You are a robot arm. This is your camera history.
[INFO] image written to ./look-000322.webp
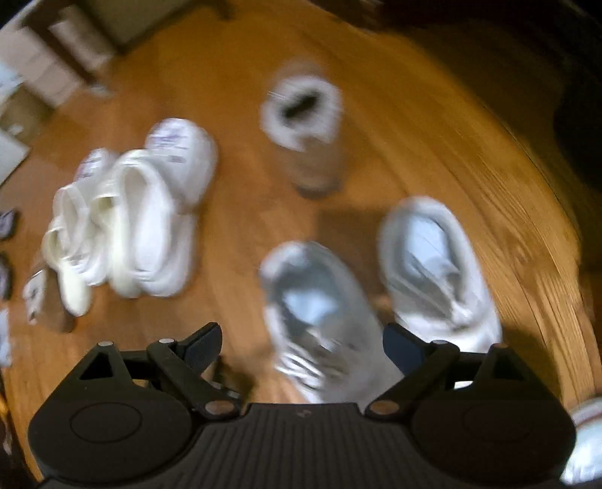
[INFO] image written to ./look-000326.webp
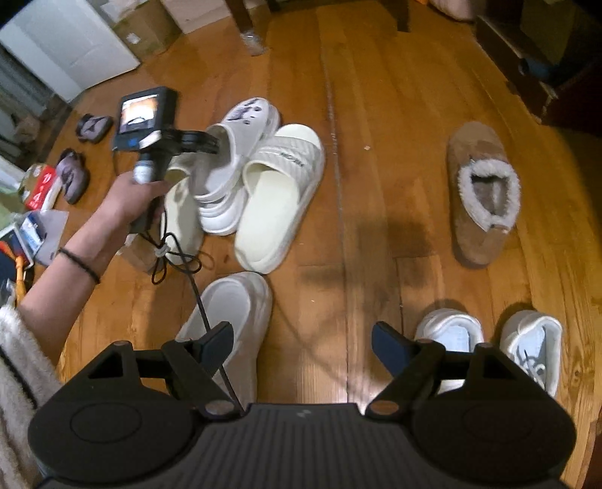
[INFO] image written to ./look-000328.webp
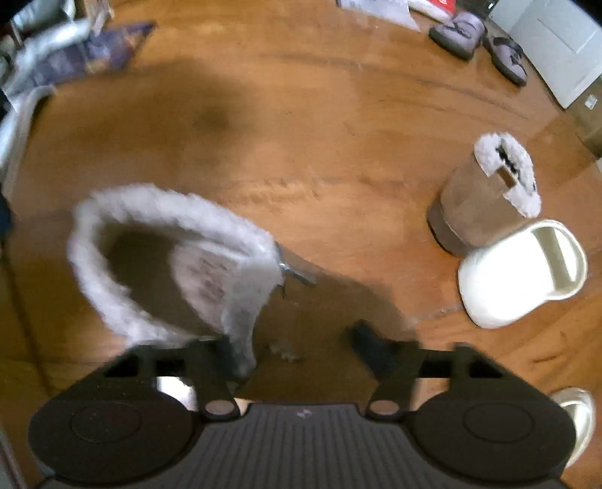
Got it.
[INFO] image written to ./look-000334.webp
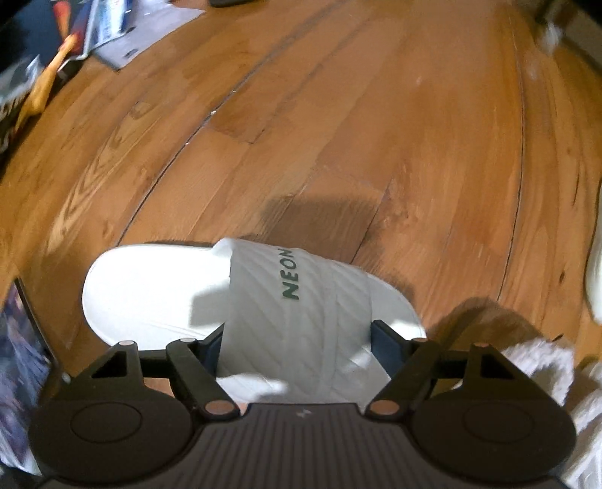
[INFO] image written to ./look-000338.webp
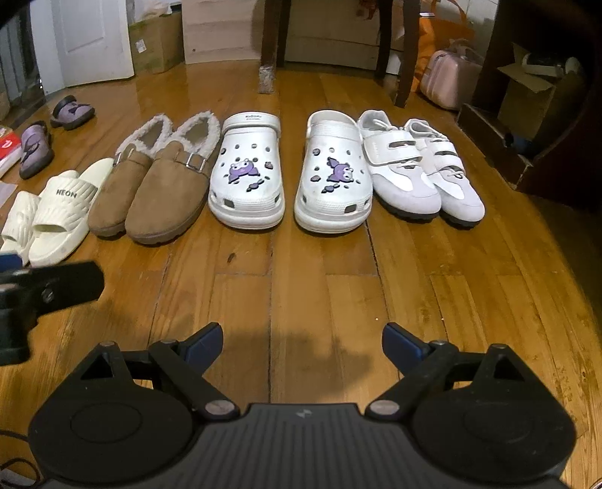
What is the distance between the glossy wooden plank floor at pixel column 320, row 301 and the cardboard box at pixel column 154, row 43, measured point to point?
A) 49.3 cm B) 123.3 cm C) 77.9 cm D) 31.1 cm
B)

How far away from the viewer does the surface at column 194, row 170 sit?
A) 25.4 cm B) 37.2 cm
B)

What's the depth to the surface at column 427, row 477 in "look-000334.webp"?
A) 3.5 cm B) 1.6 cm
A)

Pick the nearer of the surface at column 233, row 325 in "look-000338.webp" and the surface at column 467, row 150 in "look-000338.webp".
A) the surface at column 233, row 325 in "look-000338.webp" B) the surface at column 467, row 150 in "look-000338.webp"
A)

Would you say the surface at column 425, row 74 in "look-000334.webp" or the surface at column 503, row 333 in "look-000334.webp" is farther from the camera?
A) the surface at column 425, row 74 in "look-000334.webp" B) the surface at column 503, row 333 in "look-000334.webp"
A)

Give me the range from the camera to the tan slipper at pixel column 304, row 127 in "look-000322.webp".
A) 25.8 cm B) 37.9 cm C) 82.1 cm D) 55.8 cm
A)

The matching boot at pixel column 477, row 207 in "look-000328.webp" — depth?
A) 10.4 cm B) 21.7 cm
B)

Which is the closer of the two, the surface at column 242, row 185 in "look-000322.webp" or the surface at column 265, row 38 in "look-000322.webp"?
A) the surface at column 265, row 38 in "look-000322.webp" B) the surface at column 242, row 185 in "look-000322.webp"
B)

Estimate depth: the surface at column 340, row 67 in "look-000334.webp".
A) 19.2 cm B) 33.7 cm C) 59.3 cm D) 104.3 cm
B)

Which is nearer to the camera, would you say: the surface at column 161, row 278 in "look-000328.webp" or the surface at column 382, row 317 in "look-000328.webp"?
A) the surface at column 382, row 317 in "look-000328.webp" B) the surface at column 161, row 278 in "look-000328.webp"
B)

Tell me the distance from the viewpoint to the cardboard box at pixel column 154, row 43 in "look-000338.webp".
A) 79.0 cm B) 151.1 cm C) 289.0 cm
A)

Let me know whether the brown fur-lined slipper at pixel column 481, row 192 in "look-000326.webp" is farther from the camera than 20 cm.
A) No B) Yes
B)

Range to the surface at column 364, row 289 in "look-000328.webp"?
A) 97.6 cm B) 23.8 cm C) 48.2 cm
B)

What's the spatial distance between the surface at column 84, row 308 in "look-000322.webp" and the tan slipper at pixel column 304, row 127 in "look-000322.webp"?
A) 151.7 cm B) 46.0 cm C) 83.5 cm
B)

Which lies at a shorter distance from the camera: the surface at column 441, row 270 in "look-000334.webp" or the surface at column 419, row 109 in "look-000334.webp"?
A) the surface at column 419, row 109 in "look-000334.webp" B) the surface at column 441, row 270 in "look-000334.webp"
B)

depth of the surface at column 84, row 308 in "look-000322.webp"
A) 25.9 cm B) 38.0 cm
B)

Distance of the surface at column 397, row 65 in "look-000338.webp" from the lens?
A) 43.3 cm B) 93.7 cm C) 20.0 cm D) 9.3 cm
B)

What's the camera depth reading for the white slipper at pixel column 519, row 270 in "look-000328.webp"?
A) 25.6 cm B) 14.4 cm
A)

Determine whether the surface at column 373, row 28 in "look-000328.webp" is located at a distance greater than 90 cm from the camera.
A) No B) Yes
A)

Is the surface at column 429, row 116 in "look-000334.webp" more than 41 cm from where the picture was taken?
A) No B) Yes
A)

